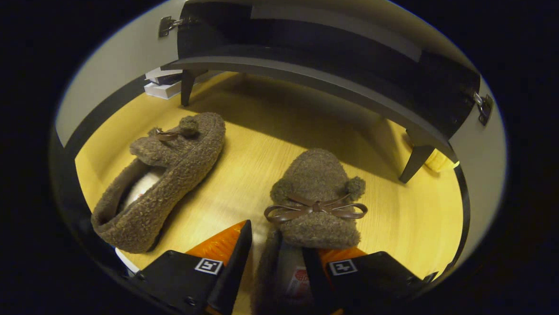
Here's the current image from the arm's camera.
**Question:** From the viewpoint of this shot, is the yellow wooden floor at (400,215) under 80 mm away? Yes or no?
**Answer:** No

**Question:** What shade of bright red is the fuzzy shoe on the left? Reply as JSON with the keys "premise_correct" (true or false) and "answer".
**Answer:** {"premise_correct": false, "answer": "The fuzzy shoe on the left is not bright red; it is brown."}

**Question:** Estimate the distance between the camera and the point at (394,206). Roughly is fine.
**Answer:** ~173 mm

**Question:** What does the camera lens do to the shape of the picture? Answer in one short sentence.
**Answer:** It gives a curved fisheye view with black, rounded edges.

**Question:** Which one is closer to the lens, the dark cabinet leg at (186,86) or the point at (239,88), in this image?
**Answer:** The dark cabinet leg at (186,86)

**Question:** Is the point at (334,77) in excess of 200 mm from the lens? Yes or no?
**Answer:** No

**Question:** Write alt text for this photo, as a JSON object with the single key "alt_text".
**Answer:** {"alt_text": "Wide-angle view from a gripper of two fuzzy brown slip-on shoes with bows on a yellowish wooden surface, in front of a dark piece of furniture with short legs."}

